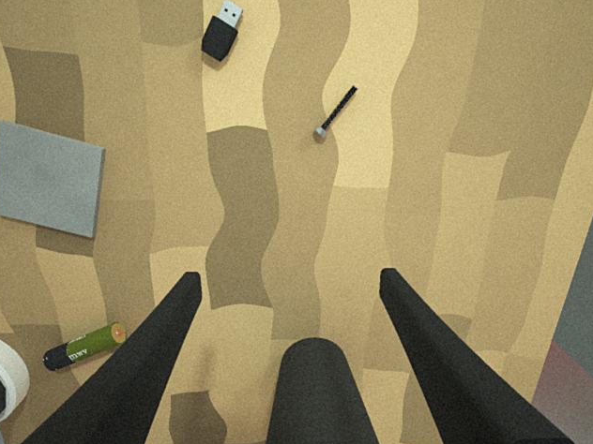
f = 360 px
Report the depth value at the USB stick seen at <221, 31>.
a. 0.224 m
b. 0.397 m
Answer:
a
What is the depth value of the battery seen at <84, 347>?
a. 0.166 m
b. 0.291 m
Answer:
b
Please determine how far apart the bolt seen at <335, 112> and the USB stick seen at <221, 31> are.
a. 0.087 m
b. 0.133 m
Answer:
a
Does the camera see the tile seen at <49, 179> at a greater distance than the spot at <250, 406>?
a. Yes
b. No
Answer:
b
